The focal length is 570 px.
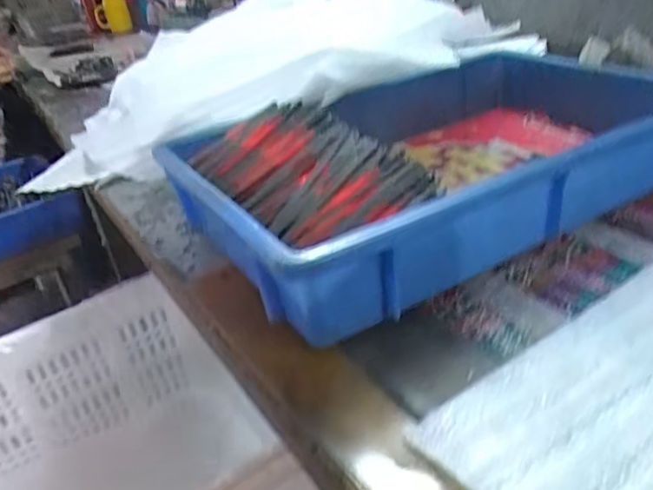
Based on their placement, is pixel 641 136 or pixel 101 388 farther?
pixel 101 388

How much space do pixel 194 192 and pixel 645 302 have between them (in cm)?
31.5

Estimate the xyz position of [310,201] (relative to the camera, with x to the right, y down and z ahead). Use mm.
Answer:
(-11, -30, 391)

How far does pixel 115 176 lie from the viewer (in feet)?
2.063

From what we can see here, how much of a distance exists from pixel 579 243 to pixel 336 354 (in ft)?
0.709

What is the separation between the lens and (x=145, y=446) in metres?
0.756

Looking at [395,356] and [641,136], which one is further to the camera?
[641,136]

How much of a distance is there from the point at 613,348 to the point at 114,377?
0.604 meters

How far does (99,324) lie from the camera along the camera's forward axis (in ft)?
2.229

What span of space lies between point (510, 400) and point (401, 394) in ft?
0.193

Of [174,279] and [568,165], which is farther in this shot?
[174,279]

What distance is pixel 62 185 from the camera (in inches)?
26.18

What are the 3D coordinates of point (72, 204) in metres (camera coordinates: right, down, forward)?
(-0.404, -0.064, 0.931)

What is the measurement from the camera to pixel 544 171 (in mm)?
371

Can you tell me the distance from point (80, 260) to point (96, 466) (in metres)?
0.371

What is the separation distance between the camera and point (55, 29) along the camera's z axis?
199.8 centimetres

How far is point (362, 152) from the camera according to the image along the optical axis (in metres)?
0.389

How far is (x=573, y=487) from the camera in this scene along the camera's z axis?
24.8 centimetres

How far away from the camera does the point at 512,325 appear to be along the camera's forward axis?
1.170ft

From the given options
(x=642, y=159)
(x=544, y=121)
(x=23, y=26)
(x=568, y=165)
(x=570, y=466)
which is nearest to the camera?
(x=570, y=466)

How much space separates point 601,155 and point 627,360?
0.154 m

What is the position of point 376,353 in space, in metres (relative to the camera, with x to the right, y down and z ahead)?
(0.031, 0.067, 0.350)

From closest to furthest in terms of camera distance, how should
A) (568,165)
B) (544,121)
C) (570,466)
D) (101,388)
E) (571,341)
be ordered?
(570,466) < (571,341) < (568,165) < (544,121) < (101,388)
